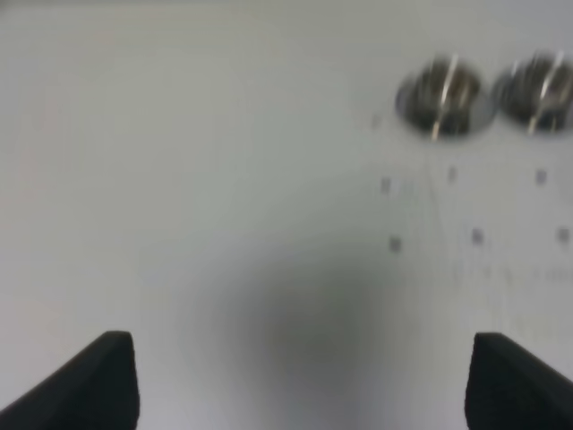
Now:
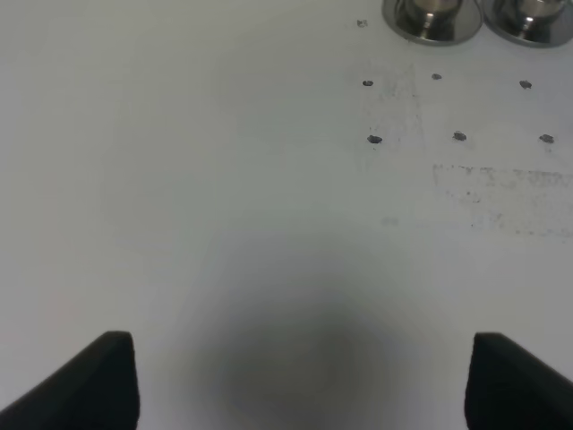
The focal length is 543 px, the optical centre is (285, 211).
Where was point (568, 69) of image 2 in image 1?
out of view
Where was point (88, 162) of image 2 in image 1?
[123, 276]
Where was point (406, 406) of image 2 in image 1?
out of view
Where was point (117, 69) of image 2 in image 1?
[142, 167]
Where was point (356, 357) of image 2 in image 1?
out of view
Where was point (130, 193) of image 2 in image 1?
[165, 307]
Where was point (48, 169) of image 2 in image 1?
[87, 286]
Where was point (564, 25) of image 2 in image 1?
out of view
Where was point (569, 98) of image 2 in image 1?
out of view
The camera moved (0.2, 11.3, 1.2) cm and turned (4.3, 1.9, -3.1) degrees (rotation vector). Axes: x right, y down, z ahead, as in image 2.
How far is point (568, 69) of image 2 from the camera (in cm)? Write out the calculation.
Match in image 1: out of view, so can't triangulate
Depth ≈ 48.5 cm
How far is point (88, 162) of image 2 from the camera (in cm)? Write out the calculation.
Match in image 1: (123, 276)
Lens distortion: small
Without the rotation = (123, 276) rotated by (-4.3, -1.9, 3.1) degrees = (97, 309)
Shift in y = 309 - 162 = 147 px
Pixels from centre = 309 - 211 = 98 px
Depth = (focal length × move down - pixels from centre × move ahead) / shift = (543 × 11.3 - 98 × 1.2) / 147 = (6135.9 - 117.6) / 147 = 6018.3 / 147 = 40.9 cm
